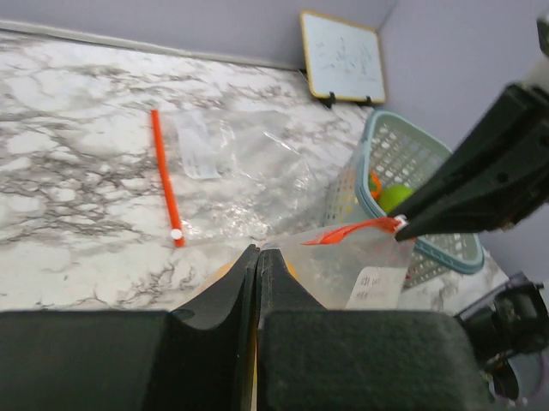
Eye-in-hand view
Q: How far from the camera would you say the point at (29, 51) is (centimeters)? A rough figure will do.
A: 55 cm.
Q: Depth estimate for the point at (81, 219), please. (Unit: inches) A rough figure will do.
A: 17 in.
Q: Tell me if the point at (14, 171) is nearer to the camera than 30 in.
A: Yes.
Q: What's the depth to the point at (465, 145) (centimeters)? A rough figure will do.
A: 24 cm.
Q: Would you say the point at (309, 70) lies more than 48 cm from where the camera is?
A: Yes.
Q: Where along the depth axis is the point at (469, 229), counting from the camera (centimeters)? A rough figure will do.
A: 27 cm.
